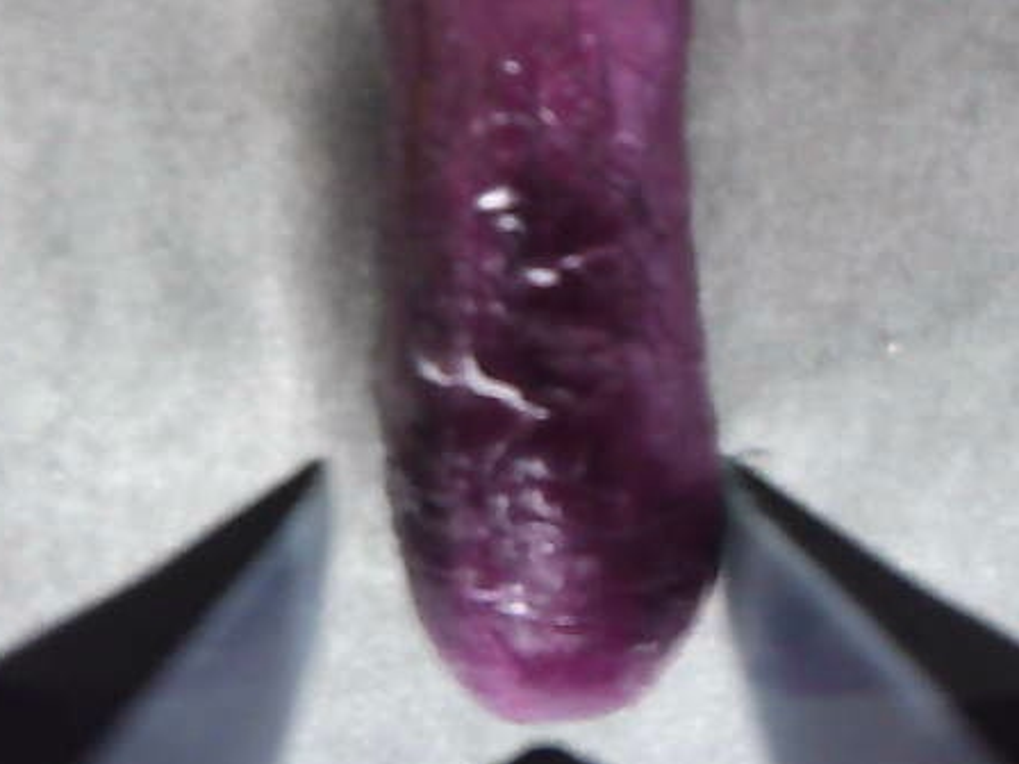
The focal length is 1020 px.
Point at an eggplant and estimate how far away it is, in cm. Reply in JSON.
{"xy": [542, 246], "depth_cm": 10.6}
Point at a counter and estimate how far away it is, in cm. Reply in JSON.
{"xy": [39, 130], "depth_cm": 14.3}
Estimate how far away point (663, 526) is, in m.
0.113
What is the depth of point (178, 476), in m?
0.156
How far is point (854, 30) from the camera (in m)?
0.138
